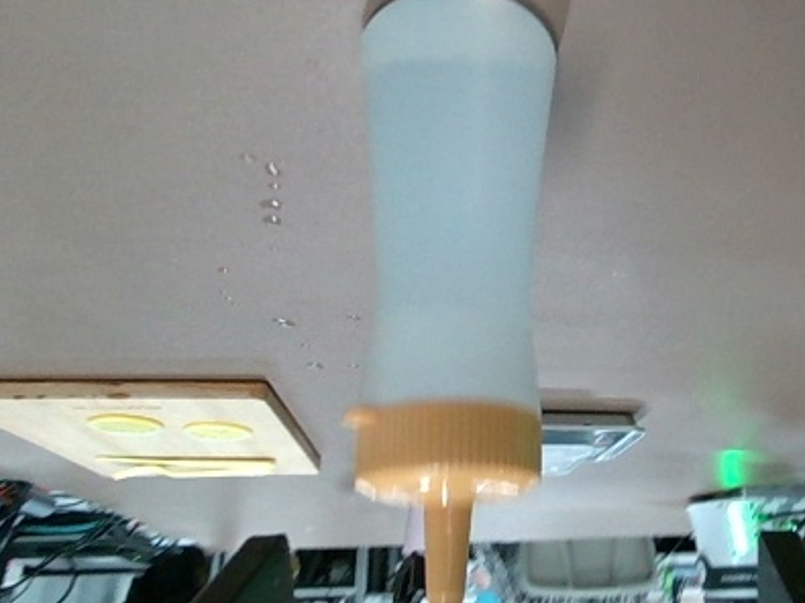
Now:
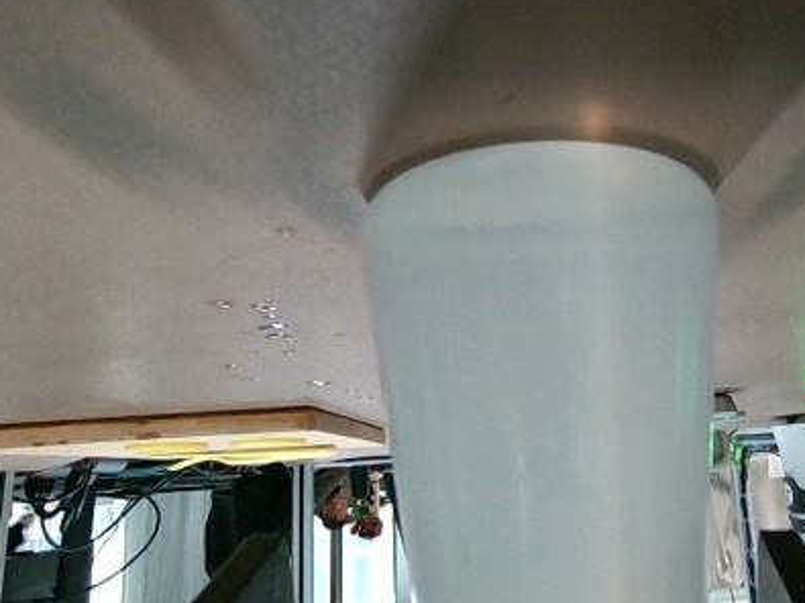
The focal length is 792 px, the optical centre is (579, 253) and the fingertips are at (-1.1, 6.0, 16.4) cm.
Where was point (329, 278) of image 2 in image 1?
[329, 133]
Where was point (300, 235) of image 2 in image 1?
[318, 69]
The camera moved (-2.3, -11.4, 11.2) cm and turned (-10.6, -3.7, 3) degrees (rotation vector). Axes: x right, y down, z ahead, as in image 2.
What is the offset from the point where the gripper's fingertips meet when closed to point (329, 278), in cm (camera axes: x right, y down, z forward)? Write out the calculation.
Match in image 1: (329, 133)
Lens distortion: small
Corrected for the turn = (329, 133) rotated by (10.6, 3.7, -3) degrees = (365, -7)
Shift in y = -7 - 278 = -285 px
Pixels from centre = -7 - 253 = -260 px
Depth = (focal length × move down - pixels from centre × move ahead) / shift = (792 × (-11.4) - (-260) × 11.2) / (-285) = (-9028.8 - (-2912)) / (-285) = -6116.8 / (-285) = 21.5 cm
Right of the camera = (x - centre x) × depth / focal length = (329 - 579) × 21.5 / 792 = -6.8 cm
Down from the camera = (y - centre y) × depth / focal length = (278 - 253) × 21.5 / 792 = 0.7 cm
From the fingertips = (right, down, depth) - fingertips = (-6.8, 0.7, 21.5) - (-1.1, 6.0, 16.4) = (-5.7, -5.3, 5.1) cm
Between the fingers? no
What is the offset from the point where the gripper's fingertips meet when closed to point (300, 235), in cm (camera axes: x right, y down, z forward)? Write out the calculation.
Match in image 1: (318, 69)
Lens distortion: small
Corrected for the turn = (318, 69) rotated by (10.6, 3.7, -3) degrees = (346, -75)
Shift in y = -75 - 235 = -310 px
Pixels from centre = -75 - 253 = -328 px
Depth = (focal length × move down - pixels from centre × move ahead) / shift = (792 × (-11.4) - (-328) × 11.2) / (-310) = (-9028.8 - (-3673.6)) / (-310) = -5355.2 / (-310) = 17.3 cm
Right of the camera = (x - centre x) × depth / focal length = (300 - 579) × 17.3 / 792 = -6.1 cm
Down from the camera = (y - centre y) × depth / focal length = (235 - 253) × 17.3 / 792 = -0.4 cm
From the fingertips = (right, down, depth) - fingertips = (-6.1, -0.4, 17.3) - (-1.1, 6.0, 16.4) = (-5.0, -6.4, 0.9) cm
Between the fingers? no
